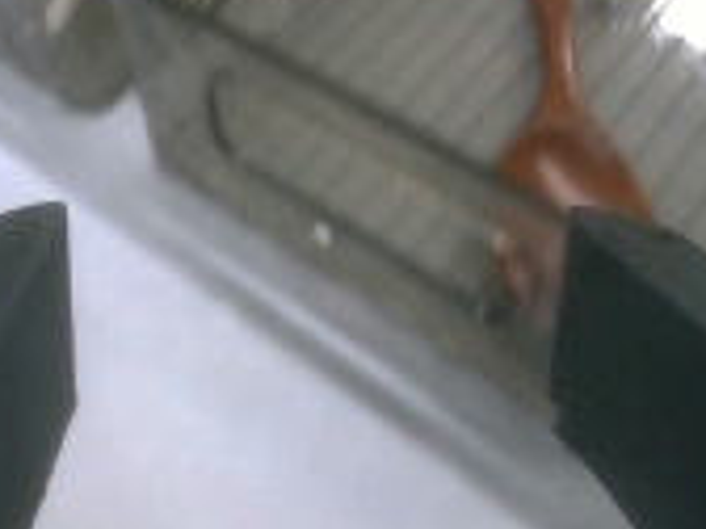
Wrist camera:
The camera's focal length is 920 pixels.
1. What's the distance to point [102, 510] from the camera position?
Options: 21 centimeters | 10 centimeters | 98 centimeters | 45 centimeters
21 centimeters
2. From point [485, 144], how far is point [678, 367]?
Options: 4 centimeters | 2 centimeters | 8 centimeters | 19 centimeters
19 centimeters
3. Point [695, 421] vs point [81, 501]: is the first one farther from the camera?
Options: Yes | No
No
4. Which one's nearer, point [569, 153] or point [678, 367]?
Options: point [569, 153] | point [678, 367]
point [678, 367]
